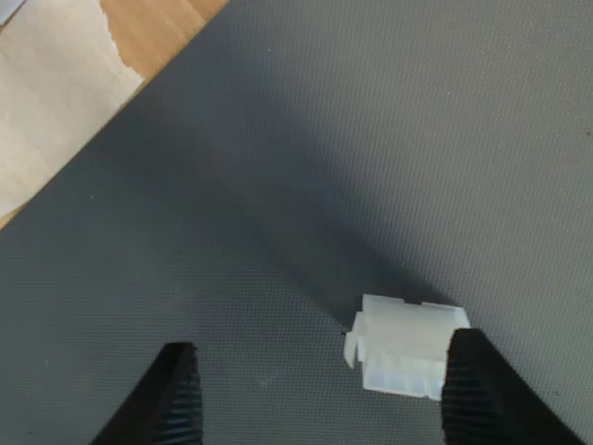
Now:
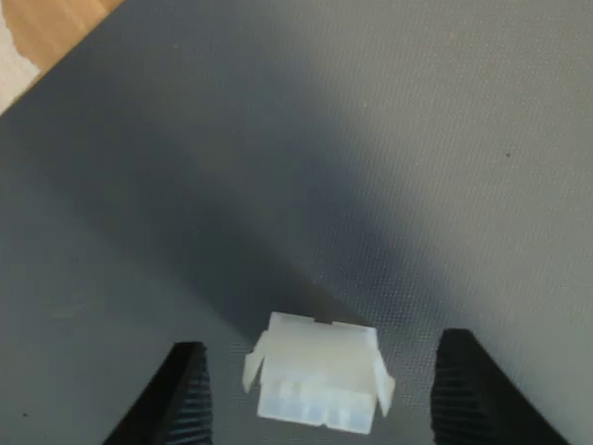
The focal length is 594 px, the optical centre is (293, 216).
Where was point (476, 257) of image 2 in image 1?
[562, 234]
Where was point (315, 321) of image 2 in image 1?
[405, 302]
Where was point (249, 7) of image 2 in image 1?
[337, 7]
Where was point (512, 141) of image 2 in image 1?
out of view
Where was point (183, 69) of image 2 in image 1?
[275, 69]
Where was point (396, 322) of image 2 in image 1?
[483, 300]
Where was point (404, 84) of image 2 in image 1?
[488, 71]
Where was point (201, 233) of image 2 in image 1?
[294, 222]
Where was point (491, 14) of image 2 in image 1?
[570, 0]
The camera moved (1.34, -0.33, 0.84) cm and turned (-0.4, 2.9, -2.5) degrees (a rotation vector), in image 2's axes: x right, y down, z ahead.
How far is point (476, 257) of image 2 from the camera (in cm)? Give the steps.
Same point in image 1: (562, 234)
Lens distortion: small
With the camera's turn undone = (562, 234) rotated by (0.4, -2.9, 2.5) degrees = (526, 240)
Shift in x = 526 − 476 = 50 px
Pixels from centre = 526 − 293 = 233 px
Depth = (focal length × move right − pixels from centre × move ahead) ÷ shift = (594 × 1.34 − 233 × 0.84) ÷ 50 = (795.96 − 195.72) ÷ 50 = 600.24 ÷ 50 = 12.0 cm
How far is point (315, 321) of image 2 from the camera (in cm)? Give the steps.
Same point in image 1: (405, 302)
Lens distortion: small
With the camera's turn undone = (405, 302) rotated by (0.4, -2.9, 2.5) degrees = (370, 301)
Shift in x = 370 − 315 = 55 px
Pixels from centre = 370 − 293 = 77 px
Depth = (focal length × move right − pixels from centre × move ahead) ÷ shift = (594 × 1.34 − 77 × 0.84) ÷ 55 = (795.96 − 64.68) ÷ 55 = 731.28 ÷ 55 = 13.3 cm
